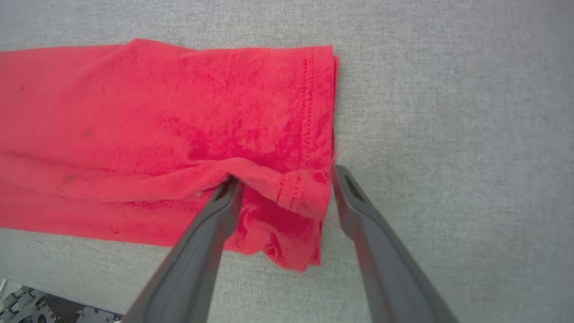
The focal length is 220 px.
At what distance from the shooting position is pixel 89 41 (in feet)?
0.547

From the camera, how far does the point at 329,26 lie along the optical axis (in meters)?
0.141

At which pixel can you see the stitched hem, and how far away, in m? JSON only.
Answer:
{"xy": [320, 103], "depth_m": 0.132}

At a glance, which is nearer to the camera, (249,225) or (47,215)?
(249,225)

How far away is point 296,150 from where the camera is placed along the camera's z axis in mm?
134

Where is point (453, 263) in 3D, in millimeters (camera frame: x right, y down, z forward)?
(97, 60, 124)

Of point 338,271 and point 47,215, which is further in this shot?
point 47,215

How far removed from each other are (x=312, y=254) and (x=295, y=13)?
0.155 m

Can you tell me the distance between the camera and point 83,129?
15.1 cm

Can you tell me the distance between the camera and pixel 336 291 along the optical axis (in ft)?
0.442

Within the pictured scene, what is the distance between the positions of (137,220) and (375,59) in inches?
7.44

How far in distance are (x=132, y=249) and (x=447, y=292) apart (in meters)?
0.207

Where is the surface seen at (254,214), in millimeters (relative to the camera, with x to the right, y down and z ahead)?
(-19, 33, 134)

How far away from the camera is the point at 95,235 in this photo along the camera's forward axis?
0.515 ft

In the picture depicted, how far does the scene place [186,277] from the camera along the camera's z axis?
0.060 metres

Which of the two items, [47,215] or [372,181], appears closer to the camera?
[372,181]

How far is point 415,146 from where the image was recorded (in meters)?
0.128

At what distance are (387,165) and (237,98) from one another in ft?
0.331
